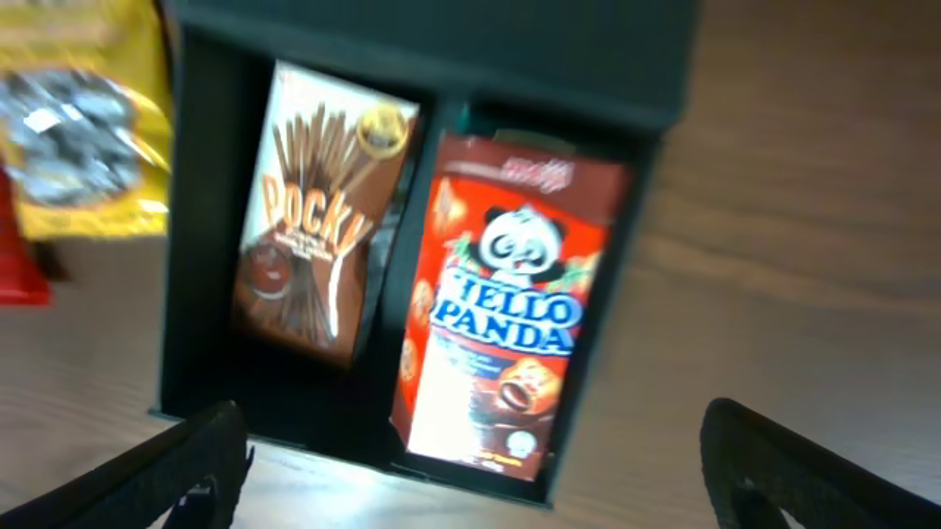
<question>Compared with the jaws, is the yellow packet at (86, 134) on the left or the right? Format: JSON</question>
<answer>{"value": "left"}</answer>
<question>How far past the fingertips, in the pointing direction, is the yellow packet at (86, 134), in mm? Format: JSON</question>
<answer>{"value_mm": 185}</answer>
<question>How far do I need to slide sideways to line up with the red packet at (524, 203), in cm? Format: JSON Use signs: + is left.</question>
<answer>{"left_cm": -2.2}</answer>
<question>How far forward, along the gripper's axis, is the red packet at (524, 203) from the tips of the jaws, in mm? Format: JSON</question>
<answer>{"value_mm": 105}</answer>
